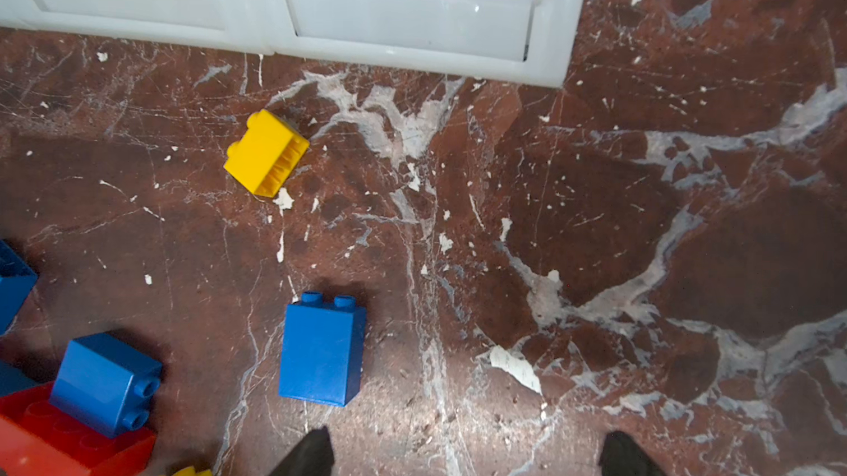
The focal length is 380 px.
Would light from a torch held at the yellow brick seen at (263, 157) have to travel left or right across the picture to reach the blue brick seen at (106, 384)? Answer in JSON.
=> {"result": "left"}
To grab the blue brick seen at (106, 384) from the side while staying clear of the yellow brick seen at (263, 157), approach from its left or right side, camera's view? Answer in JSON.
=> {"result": "left"}
